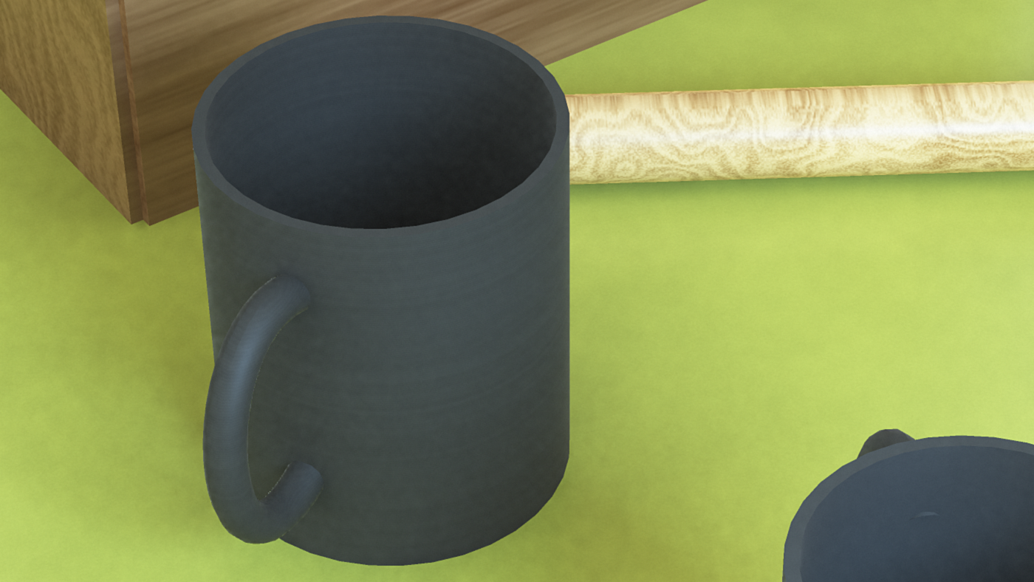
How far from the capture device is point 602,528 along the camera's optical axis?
72.9 centimetres

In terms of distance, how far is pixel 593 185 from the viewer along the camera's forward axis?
2.744ft

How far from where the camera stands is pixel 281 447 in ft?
2.315

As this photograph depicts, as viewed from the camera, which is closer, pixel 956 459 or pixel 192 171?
pixel 956 459

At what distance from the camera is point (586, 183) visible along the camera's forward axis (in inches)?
32.70

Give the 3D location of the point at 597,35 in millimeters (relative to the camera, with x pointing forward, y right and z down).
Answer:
(888, 24, -76)

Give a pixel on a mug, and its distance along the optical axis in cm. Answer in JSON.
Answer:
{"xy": [390, 324], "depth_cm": 67.2}

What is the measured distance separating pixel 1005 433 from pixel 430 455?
154 millimetres

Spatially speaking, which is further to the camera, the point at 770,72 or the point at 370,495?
the point at 770,72

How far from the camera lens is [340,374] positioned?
0.683m

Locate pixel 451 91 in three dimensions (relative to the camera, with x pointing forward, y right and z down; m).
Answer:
(0.731, -0.016, -0.049)

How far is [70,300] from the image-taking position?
0.799m

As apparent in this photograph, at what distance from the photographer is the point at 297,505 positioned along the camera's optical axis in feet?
2.289

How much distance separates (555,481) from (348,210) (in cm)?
8.7

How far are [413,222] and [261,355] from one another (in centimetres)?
11.2

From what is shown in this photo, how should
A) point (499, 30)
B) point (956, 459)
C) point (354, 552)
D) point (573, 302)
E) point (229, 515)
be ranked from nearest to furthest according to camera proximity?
point (956, 459)
point (229, 515)
point (354, 552)
point (573, 302)
point (499, 30)

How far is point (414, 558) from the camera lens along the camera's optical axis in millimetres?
718

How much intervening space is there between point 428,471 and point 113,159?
16.6 centimetres
